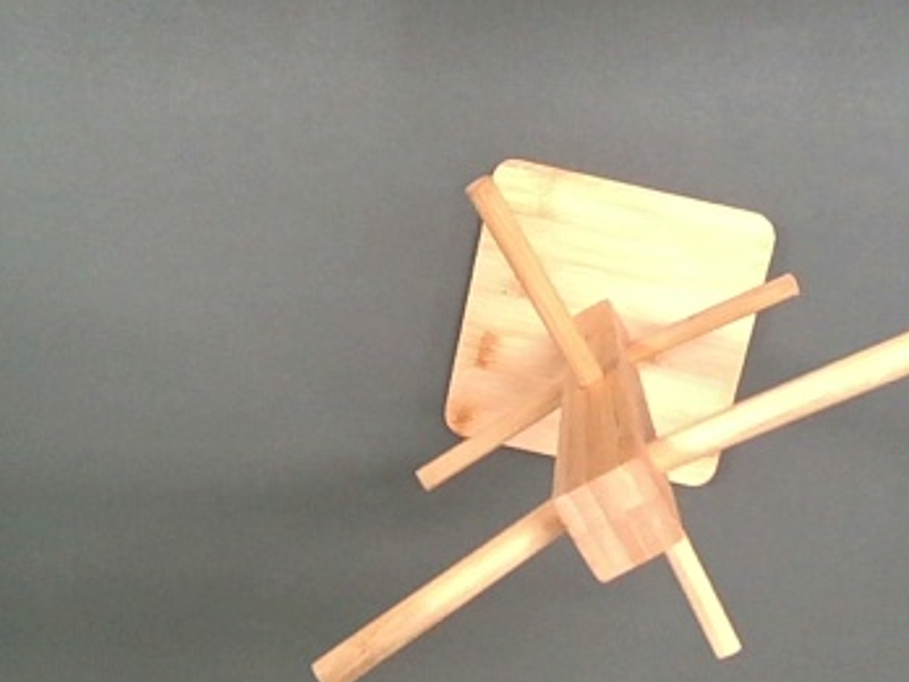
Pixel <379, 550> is 0mm above the table.
